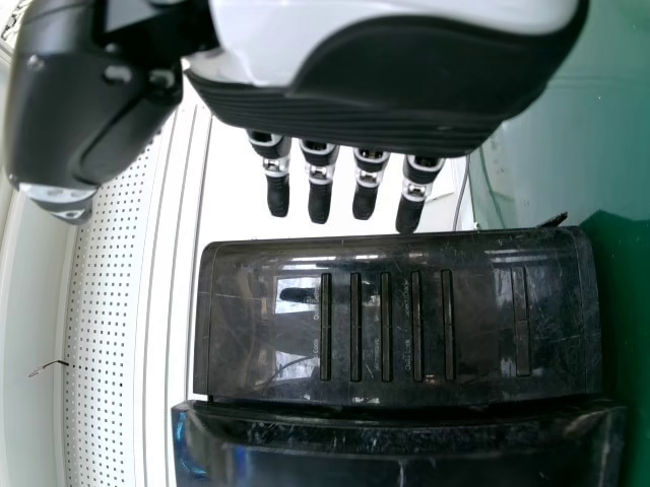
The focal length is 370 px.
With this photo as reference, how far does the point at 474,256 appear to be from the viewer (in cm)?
21.6

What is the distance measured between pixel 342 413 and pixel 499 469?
0.09 meters

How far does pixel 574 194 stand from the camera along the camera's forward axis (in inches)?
9.93

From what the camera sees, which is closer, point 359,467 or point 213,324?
point 359,467

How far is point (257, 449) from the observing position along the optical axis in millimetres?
165

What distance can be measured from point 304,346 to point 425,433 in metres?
0.09

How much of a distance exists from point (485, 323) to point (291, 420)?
12.3 cm

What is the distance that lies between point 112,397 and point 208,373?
756mm

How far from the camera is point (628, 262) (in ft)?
0.58

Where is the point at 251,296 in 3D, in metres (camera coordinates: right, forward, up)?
(-0.056, 0.229, -0.049)

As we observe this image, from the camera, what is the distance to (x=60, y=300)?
0.80 m

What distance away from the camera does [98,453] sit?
67.1 cm

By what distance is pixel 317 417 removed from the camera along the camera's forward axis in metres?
0.19

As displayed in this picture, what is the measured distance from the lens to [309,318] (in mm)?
220

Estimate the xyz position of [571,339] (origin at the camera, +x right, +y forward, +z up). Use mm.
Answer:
(139, 189, -72)

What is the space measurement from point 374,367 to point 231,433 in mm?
89

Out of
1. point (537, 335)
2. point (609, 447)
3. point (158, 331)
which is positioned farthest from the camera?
point (158, 331)

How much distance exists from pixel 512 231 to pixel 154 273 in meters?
0.82

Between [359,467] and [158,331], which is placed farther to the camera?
[158,331]

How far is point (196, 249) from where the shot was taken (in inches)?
32.71

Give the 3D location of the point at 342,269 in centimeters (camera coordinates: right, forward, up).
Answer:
(0.2, 22.7, -3.1)

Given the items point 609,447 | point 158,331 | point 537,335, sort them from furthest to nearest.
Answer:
point 158,331 > point 537,335 > point 609,447

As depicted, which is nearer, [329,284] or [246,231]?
[329,284]
